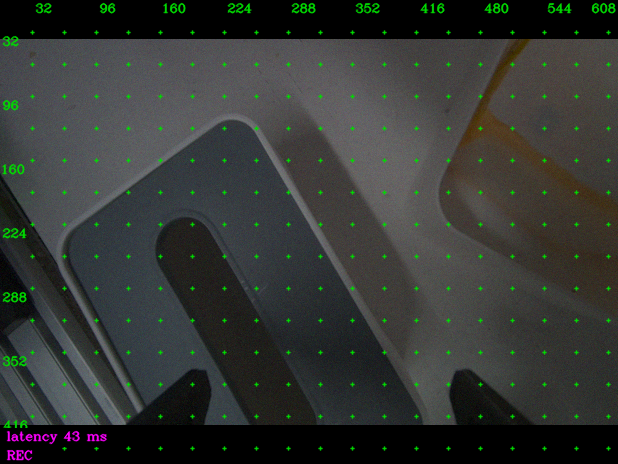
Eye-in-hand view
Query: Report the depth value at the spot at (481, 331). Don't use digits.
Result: sixteen centimetres
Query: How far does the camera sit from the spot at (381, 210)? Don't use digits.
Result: seventeen centimetres
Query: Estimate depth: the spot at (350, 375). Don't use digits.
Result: twelve centimetres
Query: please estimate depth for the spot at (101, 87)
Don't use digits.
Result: nineteen centimetres
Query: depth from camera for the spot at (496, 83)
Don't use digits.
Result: eleven centimetres
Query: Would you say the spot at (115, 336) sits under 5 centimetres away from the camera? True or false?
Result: false
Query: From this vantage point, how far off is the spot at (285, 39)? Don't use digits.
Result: eighteen centimetres
